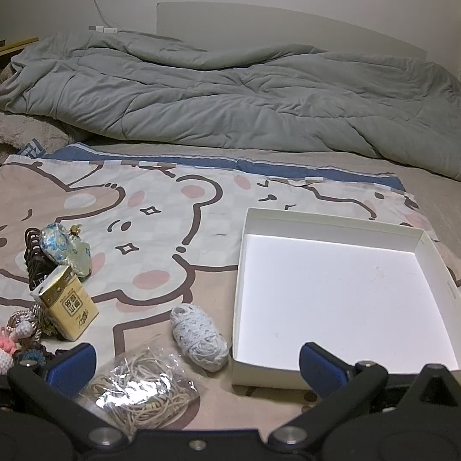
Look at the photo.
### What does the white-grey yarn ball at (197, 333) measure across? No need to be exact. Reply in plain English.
A gripper closing on the white-grey yarn ball at (197, 333) needs an opening of about 4 centimetres.

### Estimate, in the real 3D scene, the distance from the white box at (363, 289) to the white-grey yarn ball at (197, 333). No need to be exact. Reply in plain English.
The real-world distance between the white box at (363, 289) and the white-grey yarn ball at (197, 333) is approximately 25 centimetres.

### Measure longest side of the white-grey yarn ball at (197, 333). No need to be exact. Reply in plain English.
At its longest, the white-grey yarn ball at (197, 333) measures roughly 8 centimetres.

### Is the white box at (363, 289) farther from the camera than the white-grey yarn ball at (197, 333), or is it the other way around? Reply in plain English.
Between the white box at (363, 289) and the white-grey yarn ball at (197, 333), the more distant from the lens is the white box.

